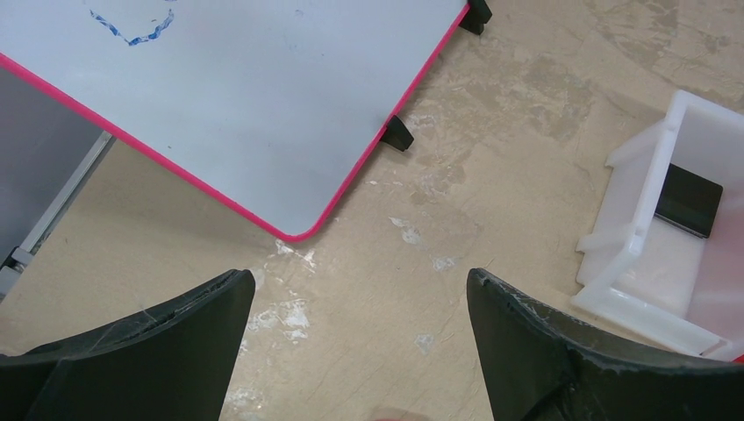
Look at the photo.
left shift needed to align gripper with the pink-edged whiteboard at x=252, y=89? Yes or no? yes
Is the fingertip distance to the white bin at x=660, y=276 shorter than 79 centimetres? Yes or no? yes
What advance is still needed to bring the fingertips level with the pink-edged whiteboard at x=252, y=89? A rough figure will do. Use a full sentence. For the fingertips to be even with the pink-edged whiteboard at x=252, y=89, the arm must advance 16 centimetres.
